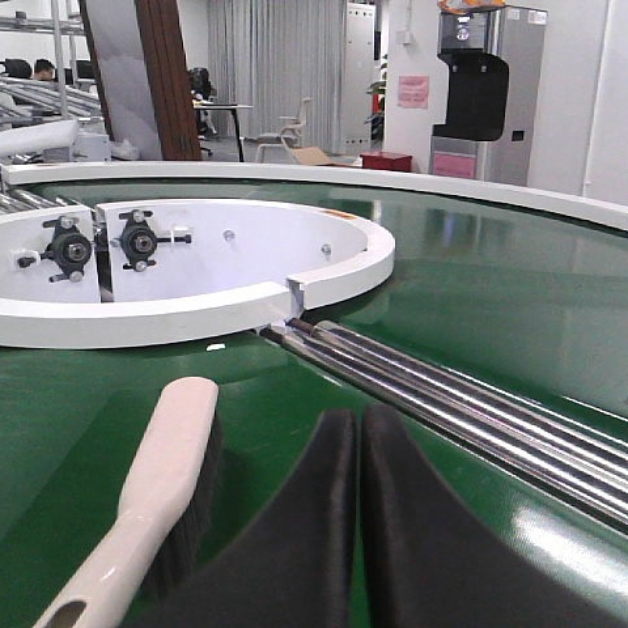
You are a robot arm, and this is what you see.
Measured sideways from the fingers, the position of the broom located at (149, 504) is 94 mm left.
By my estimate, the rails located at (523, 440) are 486 mm from the camera.
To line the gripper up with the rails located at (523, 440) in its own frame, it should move 131 mm right and 206 mm down.
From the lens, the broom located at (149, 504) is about 308 mm away.
